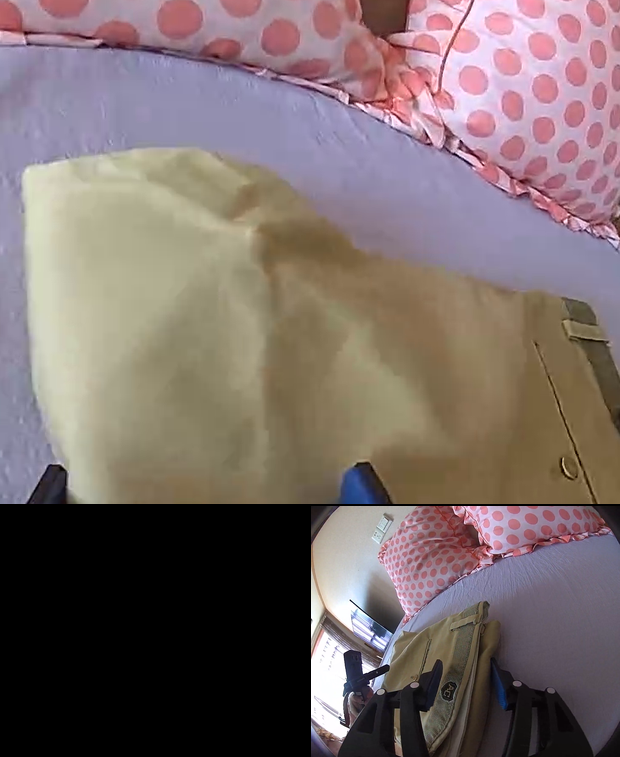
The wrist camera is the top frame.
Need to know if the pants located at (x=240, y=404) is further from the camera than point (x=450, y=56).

no

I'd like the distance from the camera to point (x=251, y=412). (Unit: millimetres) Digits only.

126

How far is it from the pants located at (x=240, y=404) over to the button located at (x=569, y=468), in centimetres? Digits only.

16.9

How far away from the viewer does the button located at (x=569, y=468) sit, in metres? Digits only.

0.204

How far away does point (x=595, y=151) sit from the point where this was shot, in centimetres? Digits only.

49.8

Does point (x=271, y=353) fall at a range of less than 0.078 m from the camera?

no

